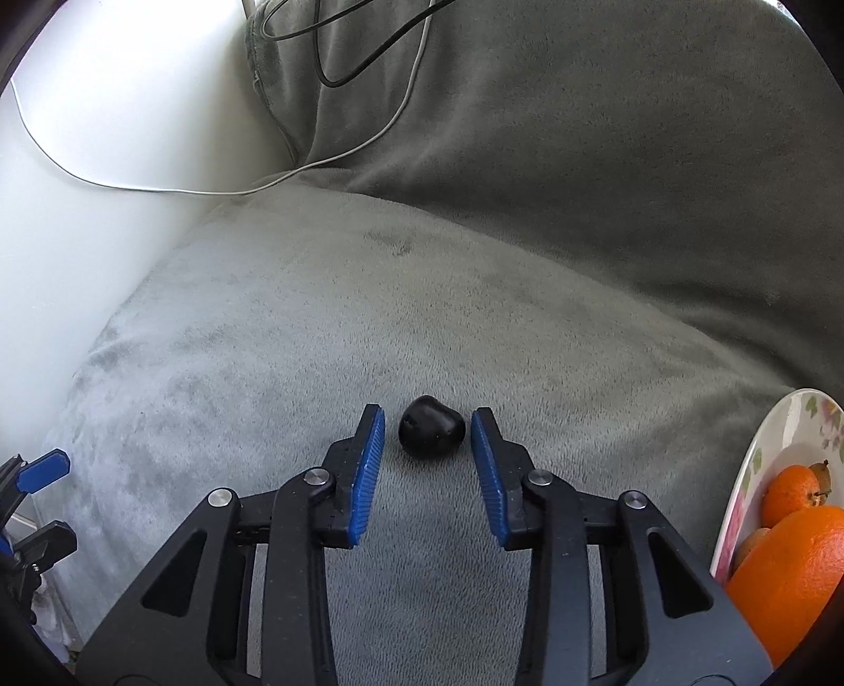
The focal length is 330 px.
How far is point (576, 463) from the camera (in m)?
0.110
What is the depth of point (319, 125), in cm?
24.1
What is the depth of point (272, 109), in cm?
23.8
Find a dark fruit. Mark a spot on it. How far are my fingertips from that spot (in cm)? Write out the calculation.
Where the fingertips would meet: at (426, 423), depth ≈ 12.9 cm
Dark fruit: at (432, 429), depth ≈ 11.3 cm
Forward = object depth − fingertip depth = 11.3 − 12.9 = -1.6 cm
Right of the fingertips ≈ 0.2 cm
Down from the fingertips ≈ -0.2 cm
Total distance = √(forward² + right² + down²) = √((-1.6)² + 0.2² + (-0.2)²) = 1.6 cm
